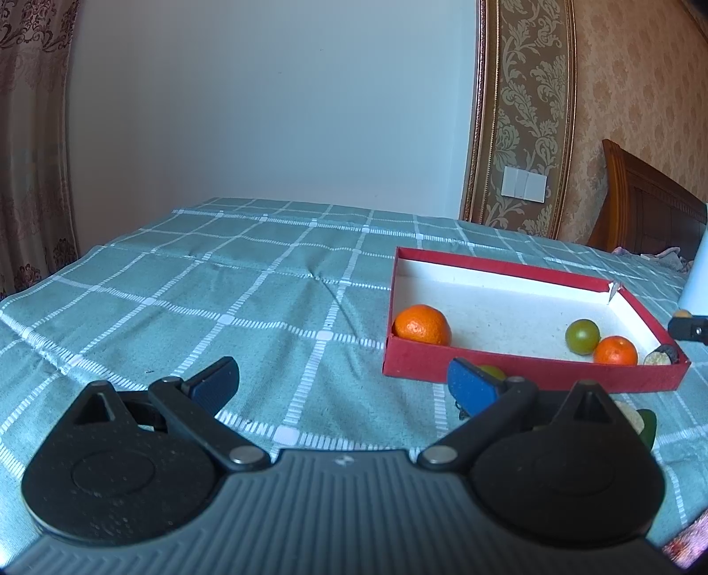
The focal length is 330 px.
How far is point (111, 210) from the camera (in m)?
0.820
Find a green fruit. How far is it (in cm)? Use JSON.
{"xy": [583, 332], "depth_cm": 24.0}
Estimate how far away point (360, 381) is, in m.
0.215
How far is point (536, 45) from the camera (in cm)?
68.6
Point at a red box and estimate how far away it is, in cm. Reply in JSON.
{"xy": [509, 314], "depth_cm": 31.1}
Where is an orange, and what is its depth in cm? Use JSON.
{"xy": [421, 322], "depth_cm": 21.5}
